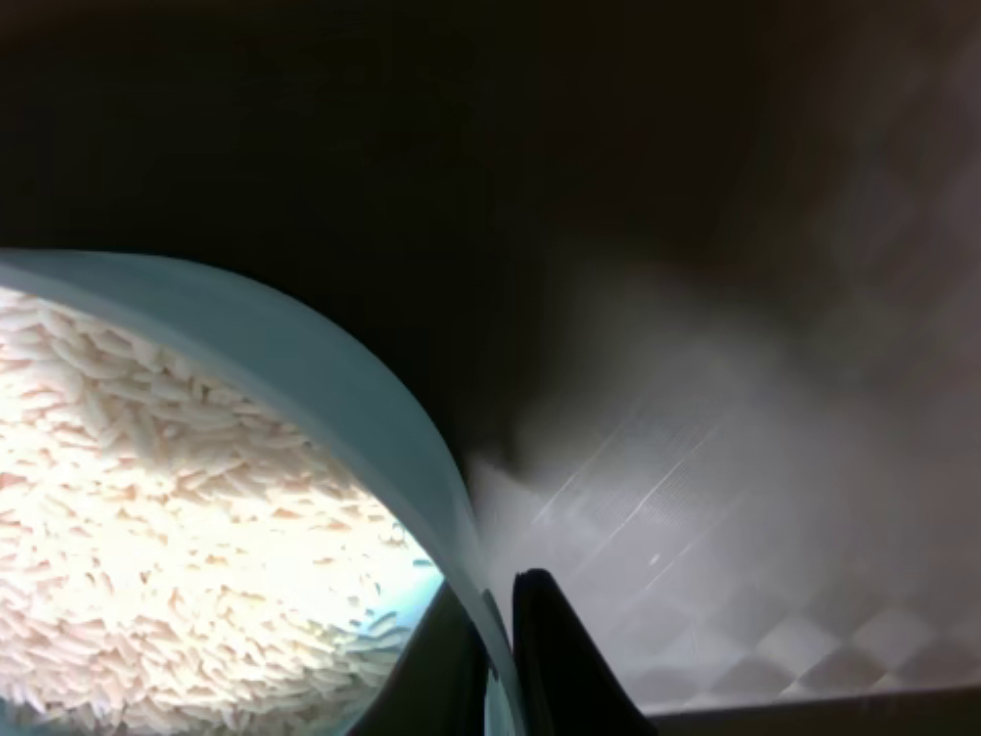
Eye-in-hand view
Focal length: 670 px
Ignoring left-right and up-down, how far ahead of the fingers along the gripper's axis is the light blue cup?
0.008 m
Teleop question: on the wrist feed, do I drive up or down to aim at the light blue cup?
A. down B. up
B
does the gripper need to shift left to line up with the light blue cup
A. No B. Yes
B
